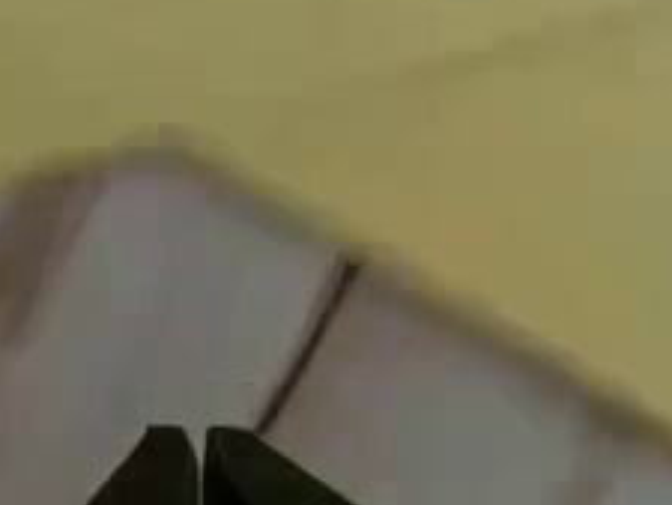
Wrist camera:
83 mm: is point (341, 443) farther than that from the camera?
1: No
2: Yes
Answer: 2: Yes
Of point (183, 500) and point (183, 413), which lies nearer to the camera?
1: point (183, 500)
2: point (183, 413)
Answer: 1: point (183, 500)
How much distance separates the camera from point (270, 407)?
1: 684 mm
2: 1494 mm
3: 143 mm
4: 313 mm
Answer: 3: 143 mm
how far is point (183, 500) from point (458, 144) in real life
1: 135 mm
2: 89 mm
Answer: 2: 89 mm
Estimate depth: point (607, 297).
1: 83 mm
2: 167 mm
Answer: 2: 167 mm
